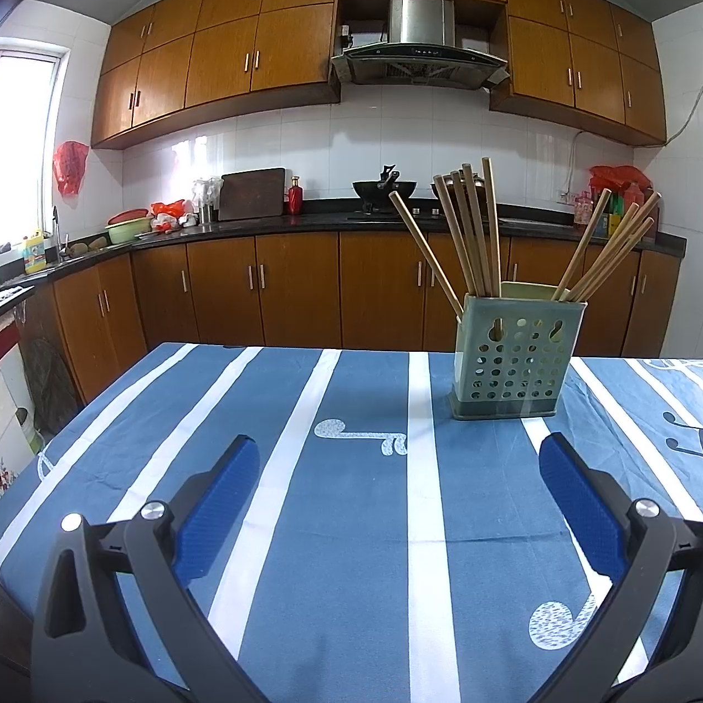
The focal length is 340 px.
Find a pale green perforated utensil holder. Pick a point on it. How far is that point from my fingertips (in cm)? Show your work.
Where the fingertips would meet: pixel (400, 433), depth ≈ 13.1 cm
Pale green perforated utensil holder: pixel (511, 366), depth ≈ 35.1 cm
Ahead = object depth - fingertip depth = 35.1 - 13.1 = 22.0 cm
Right of the fingertips ≈ 11.8 cm
Down from the fingertips ≈ -1.2 cm
Distance = sqrt(ahead^2 + right^2 + down^2) = sqrt(22.0^2 + 11.8^2 + (-1.2)^2) = 25.0 cm
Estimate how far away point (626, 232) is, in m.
0.255
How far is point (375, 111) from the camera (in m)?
1.649
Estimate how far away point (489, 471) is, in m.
0.300
